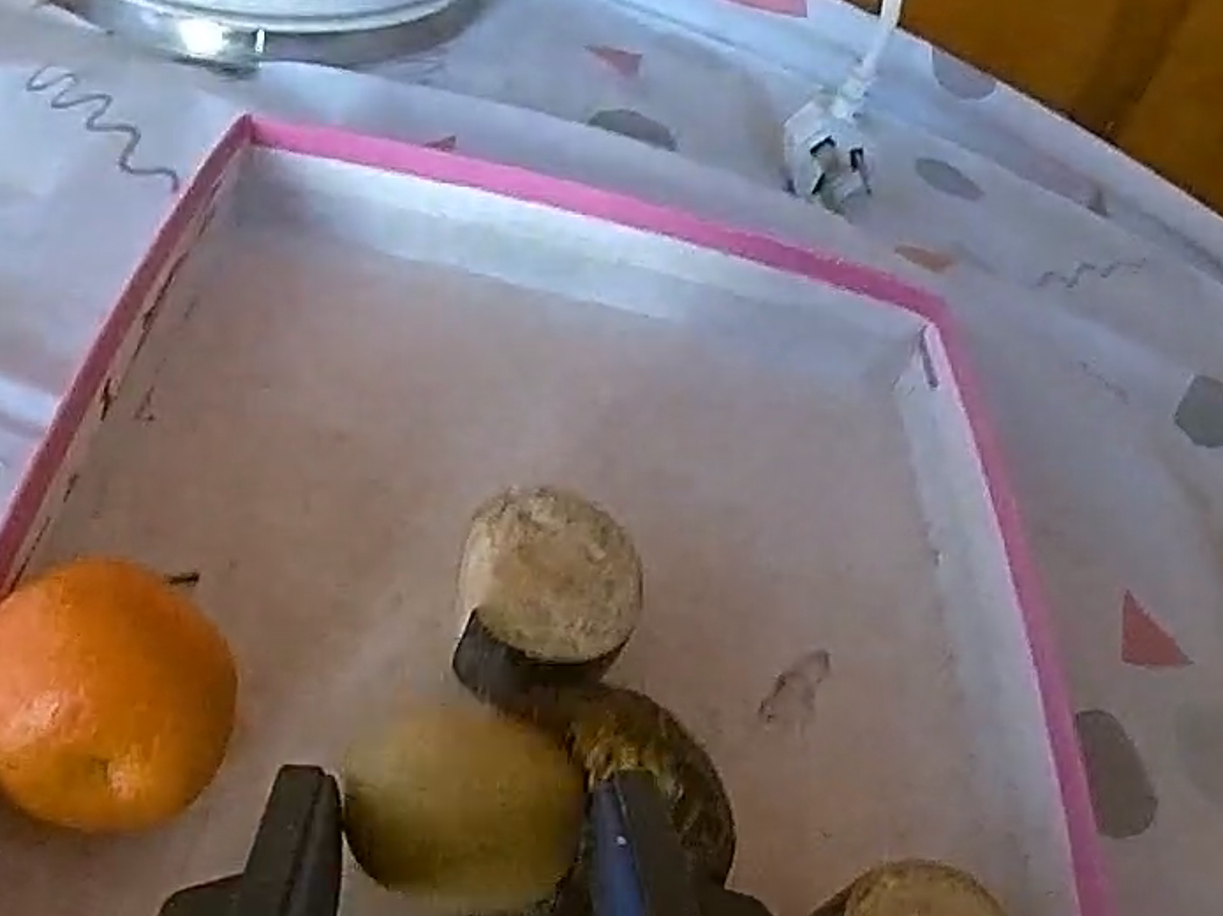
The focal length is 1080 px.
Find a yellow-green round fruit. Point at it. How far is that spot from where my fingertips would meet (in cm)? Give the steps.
Where the fingertips would meet: pixel (456, 791), depth ~ 13.1 cm
Yellow-green round fruit: pixel (464, 807), depth ~ 11.6 cm
Forward = object depth - fingertip depth = 11.6 - 13.1 = -1.5 cm
Right of the fingertips ~ 0.1 cm
Down from the fingertips ~ -0.2 cm
Distance = sqrt(forward**2 + right**2 + down**2) = sqrt((-1.5)**2 + 0.1**2 + (-0.2)**2) = 1.5 cm
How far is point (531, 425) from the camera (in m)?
0.236
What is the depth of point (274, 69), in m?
0.319
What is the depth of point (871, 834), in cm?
18.6
